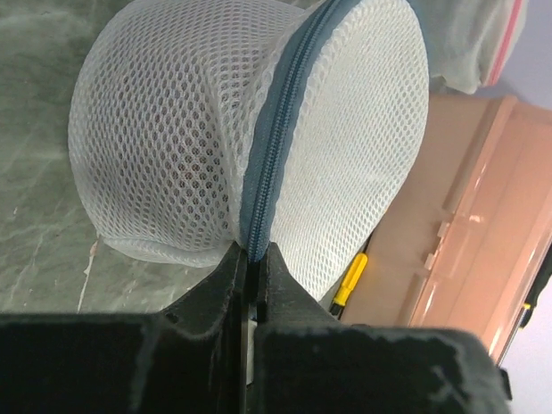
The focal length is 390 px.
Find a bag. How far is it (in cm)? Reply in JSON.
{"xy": [251, 102], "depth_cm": 12.4}
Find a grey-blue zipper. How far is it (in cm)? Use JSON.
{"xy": [276, 119], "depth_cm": 11.7}
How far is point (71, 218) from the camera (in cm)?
22.2
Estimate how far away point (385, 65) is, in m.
0.177
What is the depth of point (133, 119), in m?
0.150
